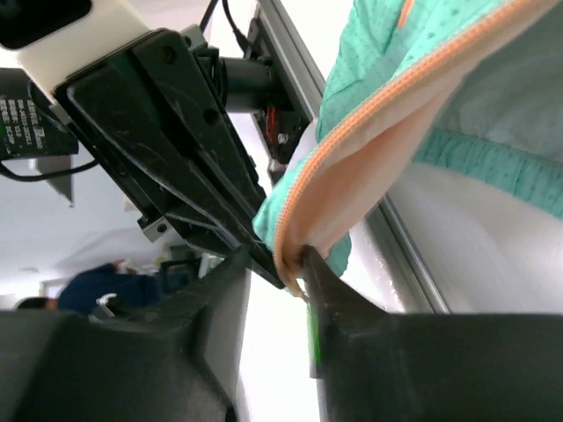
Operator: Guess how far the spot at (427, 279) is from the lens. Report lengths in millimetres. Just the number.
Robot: 231
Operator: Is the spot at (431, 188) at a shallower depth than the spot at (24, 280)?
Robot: yes
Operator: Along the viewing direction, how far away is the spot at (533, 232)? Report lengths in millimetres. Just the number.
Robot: 166
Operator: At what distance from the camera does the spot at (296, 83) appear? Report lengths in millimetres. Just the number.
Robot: 368
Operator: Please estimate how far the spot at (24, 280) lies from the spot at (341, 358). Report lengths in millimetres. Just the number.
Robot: 2805
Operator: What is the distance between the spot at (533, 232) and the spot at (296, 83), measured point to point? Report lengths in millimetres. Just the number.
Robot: 272
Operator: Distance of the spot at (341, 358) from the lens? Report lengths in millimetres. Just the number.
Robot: 48
